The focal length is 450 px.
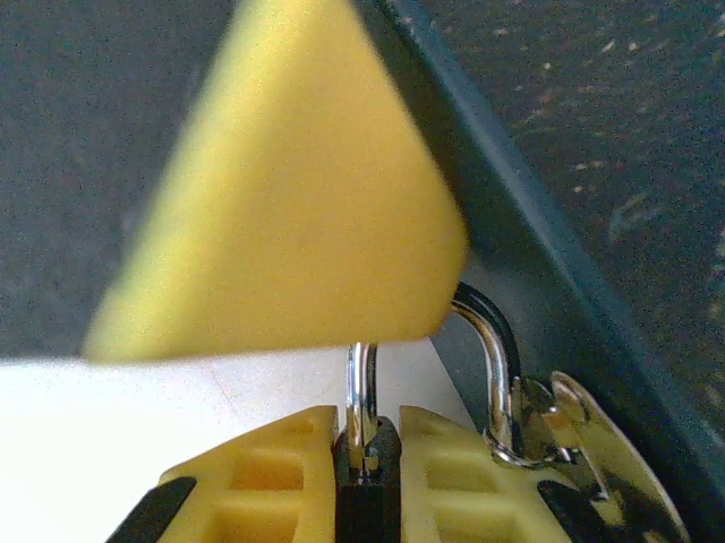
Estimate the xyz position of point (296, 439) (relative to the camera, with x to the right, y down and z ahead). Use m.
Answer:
(-0.011, 0.029, 0.076)

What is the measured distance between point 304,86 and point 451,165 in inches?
1.04

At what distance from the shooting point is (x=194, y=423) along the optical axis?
12.8 cm

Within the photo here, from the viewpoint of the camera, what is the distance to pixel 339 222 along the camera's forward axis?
0.04 meters

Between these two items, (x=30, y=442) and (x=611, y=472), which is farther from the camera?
(x=30, y=442)

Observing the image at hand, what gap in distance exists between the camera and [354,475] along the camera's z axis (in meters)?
0.07

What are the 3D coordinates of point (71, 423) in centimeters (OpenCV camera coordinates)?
(-8.6, 4.6, 13.2)

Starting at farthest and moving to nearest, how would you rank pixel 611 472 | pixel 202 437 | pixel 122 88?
1. pixel 202 437
2. pixel 611 472
3. pixel 122 88

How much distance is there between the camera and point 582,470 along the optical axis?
0.06 meters

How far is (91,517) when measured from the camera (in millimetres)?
123

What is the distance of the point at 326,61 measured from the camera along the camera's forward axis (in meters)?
0.04

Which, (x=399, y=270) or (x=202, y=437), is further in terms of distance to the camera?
(x=202, y=437)

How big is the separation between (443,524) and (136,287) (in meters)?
0.05

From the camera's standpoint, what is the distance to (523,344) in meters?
0.07

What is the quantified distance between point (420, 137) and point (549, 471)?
0.05 m

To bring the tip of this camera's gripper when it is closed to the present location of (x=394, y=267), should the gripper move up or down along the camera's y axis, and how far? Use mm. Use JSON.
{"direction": "up", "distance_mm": 34}

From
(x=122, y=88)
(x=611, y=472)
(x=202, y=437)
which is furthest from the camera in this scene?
(x=202, y=437)

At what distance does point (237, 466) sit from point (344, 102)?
0.06 m

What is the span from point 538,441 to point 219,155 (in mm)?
61

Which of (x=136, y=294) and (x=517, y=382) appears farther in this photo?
(x=517, y=382)

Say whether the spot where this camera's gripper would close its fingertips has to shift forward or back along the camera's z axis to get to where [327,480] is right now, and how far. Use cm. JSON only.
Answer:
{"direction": "back", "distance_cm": 2.9}

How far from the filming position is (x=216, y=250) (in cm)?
3.2

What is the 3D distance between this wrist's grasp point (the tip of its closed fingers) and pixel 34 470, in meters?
0.10

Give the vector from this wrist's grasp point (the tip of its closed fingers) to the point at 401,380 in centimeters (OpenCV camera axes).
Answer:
(1.0, -0.3, 3.3)

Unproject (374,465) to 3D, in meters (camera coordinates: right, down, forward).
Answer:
(0.002, 0.030, 0.070)

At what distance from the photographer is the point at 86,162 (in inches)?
1.18
